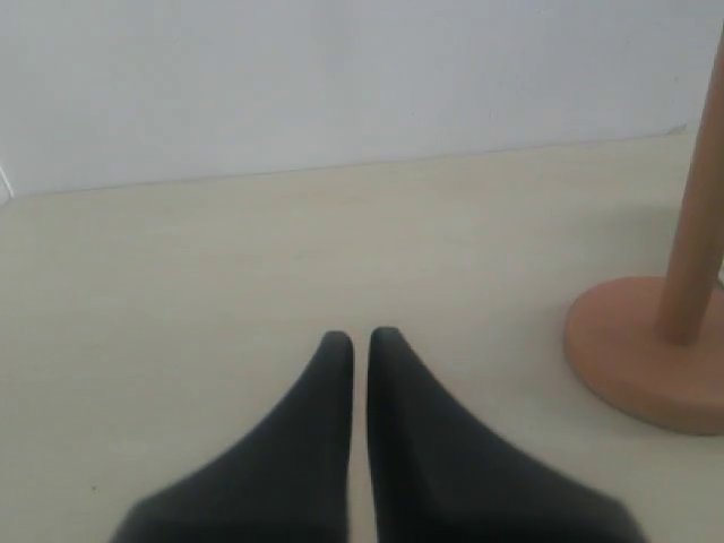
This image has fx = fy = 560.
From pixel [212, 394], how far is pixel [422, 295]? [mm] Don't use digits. one hundred seventy-one millimetres
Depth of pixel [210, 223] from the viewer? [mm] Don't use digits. five hundred seventy-eight millimetres
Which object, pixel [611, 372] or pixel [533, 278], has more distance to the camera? pixel [533, 278]
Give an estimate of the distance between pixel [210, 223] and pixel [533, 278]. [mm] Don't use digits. three hundred twenty-six millimetres
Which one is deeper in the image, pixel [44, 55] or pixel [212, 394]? pixel [44, 55]
